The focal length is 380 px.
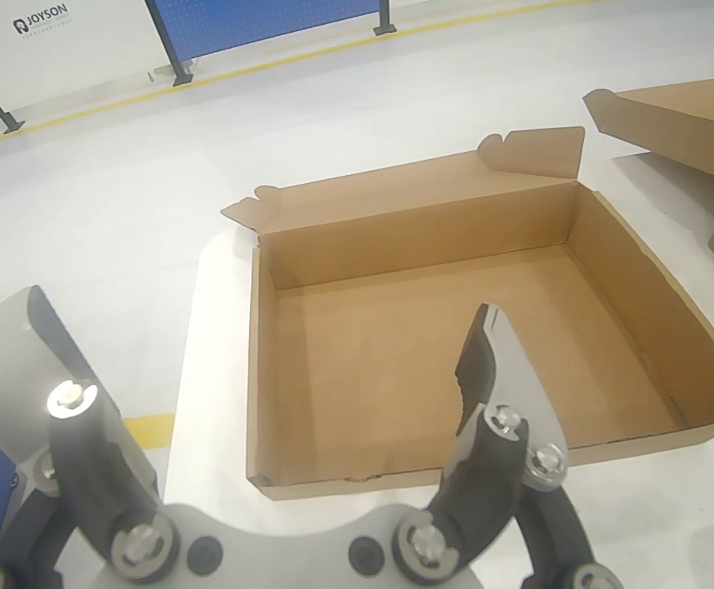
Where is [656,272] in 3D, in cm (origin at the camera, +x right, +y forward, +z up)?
(22.3, 31.3, 1.6)

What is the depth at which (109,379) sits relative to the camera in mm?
1174

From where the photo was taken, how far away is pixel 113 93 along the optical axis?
105.08 inches

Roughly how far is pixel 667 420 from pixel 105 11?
338.2 cm

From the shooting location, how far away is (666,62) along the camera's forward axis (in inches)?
81.61

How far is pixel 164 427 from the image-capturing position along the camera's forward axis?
42.35 inches

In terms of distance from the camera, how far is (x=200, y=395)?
1.104ft

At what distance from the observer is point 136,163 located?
2008 mm

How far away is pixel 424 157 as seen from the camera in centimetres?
175.8

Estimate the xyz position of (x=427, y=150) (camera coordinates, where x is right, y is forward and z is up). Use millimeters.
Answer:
(316, 1784, 648)

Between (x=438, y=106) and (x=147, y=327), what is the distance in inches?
69.07

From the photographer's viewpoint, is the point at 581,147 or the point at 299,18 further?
the point at 299,18

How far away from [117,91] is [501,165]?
3.266 m

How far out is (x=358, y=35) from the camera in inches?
109.29

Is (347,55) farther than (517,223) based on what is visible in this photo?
Yes

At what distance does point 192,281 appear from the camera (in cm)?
141.8

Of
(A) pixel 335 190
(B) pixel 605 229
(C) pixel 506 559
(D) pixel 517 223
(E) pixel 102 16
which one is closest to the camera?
(C) pixel 506 559

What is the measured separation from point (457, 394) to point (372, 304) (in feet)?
0.377

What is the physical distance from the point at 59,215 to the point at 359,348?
2.157 metres

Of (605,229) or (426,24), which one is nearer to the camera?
(605,229)

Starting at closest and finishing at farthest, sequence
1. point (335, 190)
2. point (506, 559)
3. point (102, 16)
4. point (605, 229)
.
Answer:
point (506, 559)
point (605, 229)
point (335, 190)
point (102, 16)

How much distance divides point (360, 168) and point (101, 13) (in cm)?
223.8

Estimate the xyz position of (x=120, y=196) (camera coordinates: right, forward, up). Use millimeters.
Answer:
(-1237, 1824, 520)
